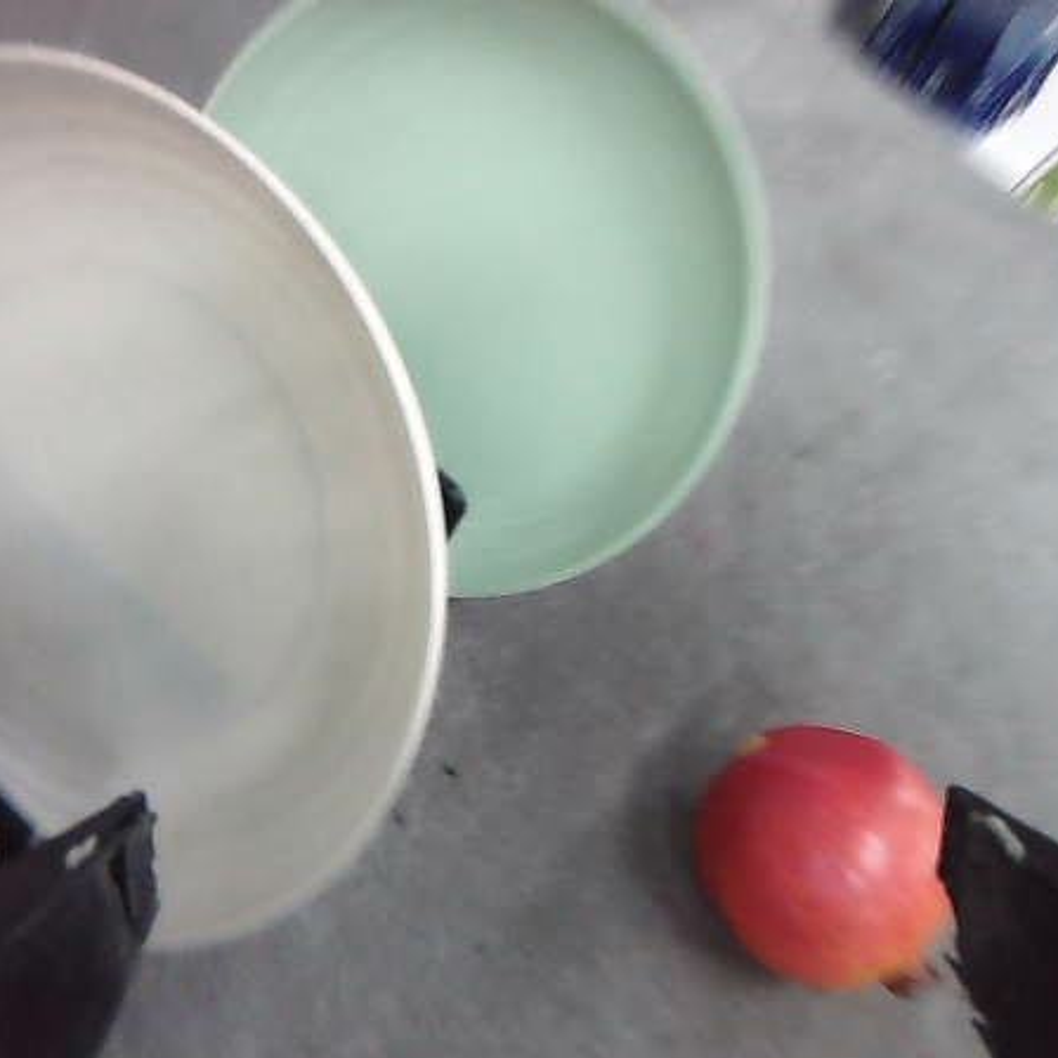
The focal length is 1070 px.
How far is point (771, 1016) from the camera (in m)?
0.362
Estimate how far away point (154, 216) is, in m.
0.251
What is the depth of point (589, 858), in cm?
37.0
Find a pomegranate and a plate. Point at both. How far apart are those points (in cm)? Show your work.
Pomegranate: at (815, 839), depth ≈ 32.7 cm
Plate: at (102, 471), depth ≈ 27.1 cm
Difference in the image plane ≈ 22.1 cm
Depth difference = 32.7 - 27.1 = 5.6 cm
Distance = sqrt(difference in the image plane^2 + depth difference^2) = sqrt(22.1^2 + 5.6^2) = 22.8 cm
